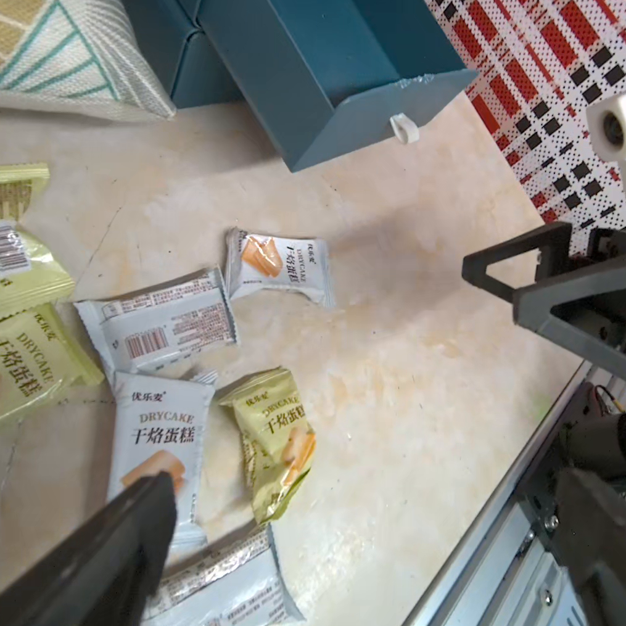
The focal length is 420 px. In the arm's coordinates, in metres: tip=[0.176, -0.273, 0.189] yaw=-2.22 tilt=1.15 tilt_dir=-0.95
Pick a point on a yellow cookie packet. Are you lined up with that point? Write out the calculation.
Yellow cookie packet: at (264, 399)
Spot straight below the gripper: (179, 531)
Error right in the picture ≈ 0.032 m
Error up in the picture ≈ 0.065 m
Picture right, in the arm's axes = (cos(yaw), sin(yaw)) = (cos(-2.22), sin(-2.22)) = (-0.605, -0.797)
Picture up, in the arm's axes = (-sin(yaw), cos(yaw)) = (0.797, -0.605)
Move = error right × picture right + error up × picture up = 0.032 × (-0.605, -0.797) + 0.065 × (0.797, -0.605) = (0.032, -0.065) m
Target = tip + move = (0.176, -0.273) + (0.032, -0.065) = (0.208, -0.338) m
Length of the move = √(0.032² + (-0.065)²) = 0.072 m
Lined up (within 0.02 m)? 0.072 ≥ 0.02, so no
